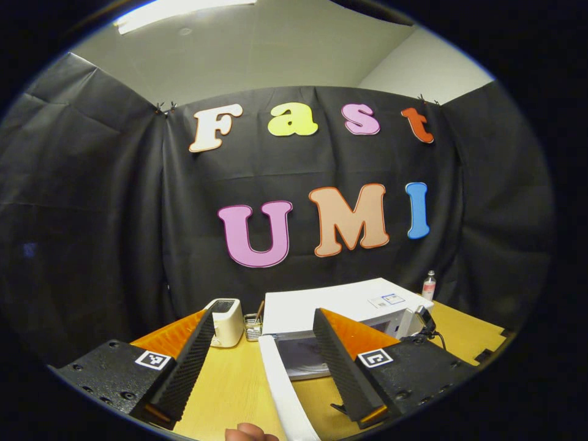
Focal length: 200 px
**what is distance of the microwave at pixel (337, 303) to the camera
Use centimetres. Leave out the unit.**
45.2

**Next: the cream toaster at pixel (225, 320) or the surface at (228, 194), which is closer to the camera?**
cream toaster at pixel (225, 320)

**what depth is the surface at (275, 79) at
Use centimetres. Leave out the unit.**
92.8

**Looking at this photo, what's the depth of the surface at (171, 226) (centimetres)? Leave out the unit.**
76.5

